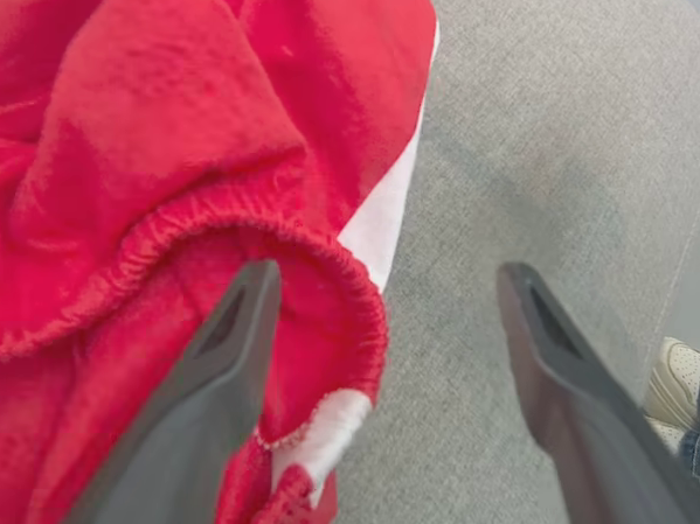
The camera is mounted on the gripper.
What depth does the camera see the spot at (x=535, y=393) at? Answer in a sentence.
The spot at (x=535, y=393) has a depth from the camera of 0.080 meters.
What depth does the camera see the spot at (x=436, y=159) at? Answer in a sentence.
The spot at (x=436, y=159) has a depth from the camera of 0.221 meters.
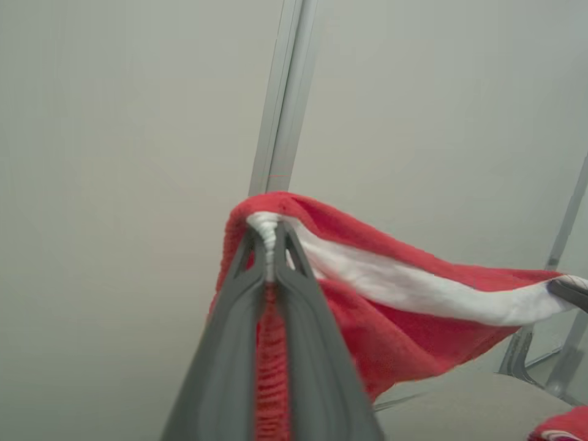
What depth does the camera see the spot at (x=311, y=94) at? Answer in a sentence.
The spot at (x=311, y=94) has a depth from the camera of 0.473 meters.
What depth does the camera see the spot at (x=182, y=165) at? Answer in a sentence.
The spot at (x=182, y=165) has a depth from the camera of 0.401 meters.
